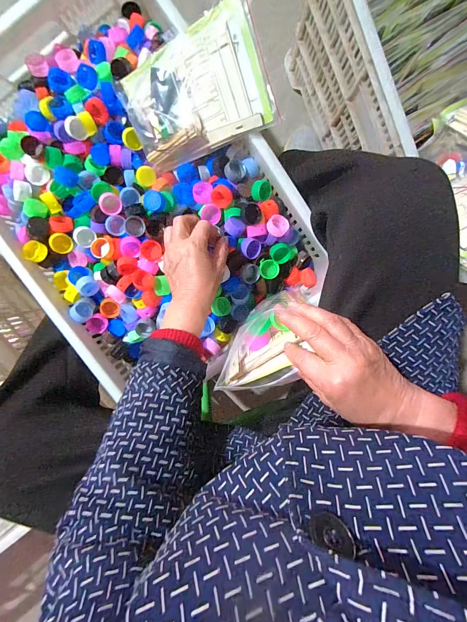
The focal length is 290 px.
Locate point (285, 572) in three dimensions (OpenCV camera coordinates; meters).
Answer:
(0.027, 0.139, 0.157)

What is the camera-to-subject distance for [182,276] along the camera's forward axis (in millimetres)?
382

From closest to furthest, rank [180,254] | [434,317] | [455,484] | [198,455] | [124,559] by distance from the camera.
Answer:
[455,484] < [124,559] < [434,317] < [198,455] < [180,254]

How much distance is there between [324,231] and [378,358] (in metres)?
0.18

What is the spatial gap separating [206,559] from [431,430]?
0.697ft

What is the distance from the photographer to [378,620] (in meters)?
0.13

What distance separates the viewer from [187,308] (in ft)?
1.22

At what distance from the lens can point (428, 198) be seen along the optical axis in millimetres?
287

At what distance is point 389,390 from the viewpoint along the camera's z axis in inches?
10.34

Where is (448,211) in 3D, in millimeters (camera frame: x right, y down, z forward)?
(213, -99, 284)

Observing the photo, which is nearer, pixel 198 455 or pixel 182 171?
pixel 198 455

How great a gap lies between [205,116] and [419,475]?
19.02 inches

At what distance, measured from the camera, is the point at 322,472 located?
0.19 m

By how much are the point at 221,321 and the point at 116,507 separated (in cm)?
30.3

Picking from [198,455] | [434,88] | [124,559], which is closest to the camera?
[124,559]

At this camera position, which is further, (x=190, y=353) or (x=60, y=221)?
(x=60, y=221)

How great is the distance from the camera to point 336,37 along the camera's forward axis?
470 millimetres

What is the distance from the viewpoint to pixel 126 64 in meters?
0.43

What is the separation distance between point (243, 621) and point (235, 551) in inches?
1.04

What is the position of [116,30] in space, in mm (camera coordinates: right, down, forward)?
(-188, -453, 450)

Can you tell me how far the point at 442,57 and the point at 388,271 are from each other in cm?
46.6

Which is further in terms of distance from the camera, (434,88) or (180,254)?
(434,88)

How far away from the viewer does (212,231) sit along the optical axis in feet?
1.37
